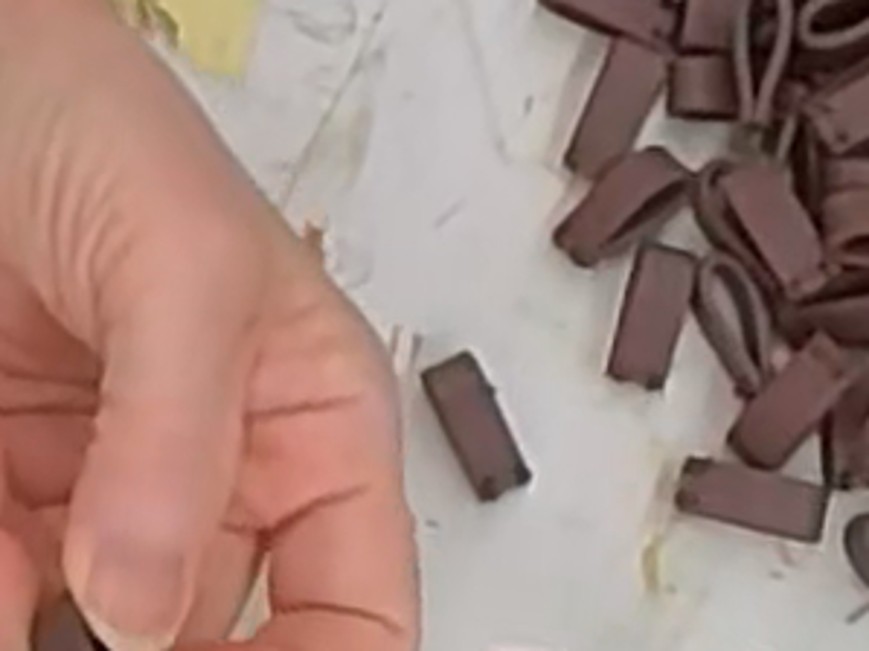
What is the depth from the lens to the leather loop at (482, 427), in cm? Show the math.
Edges: (443, 359), (506, 494)
Real size across the view ≈ 2.4 cm
Apparent size = √((506 - 443)² + (494 - 359)²) = 149 px
Focal length ≈ 1960 px
Depth = focal length · real size / apparent size = 1960 · 2.4 / 149 = 31.6 cm
